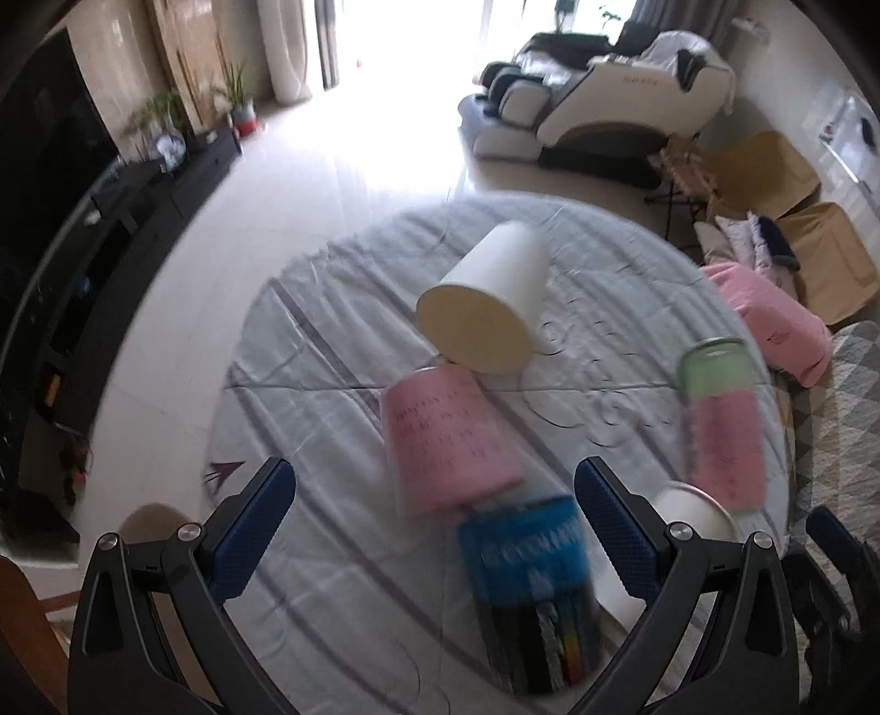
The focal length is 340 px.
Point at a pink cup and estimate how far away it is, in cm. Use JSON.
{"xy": [450, 455], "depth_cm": 15.2}
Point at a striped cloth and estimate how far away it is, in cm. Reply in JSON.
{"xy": [356, 609], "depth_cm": 15.7}
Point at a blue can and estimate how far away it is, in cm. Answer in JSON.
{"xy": [527, 564], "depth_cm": 12.6}
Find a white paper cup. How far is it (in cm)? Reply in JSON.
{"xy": [481, 314], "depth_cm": 17.6}
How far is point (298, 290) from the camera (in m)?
0.239
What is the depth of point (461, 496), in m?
0.145
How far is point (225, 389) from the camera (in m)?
0.210
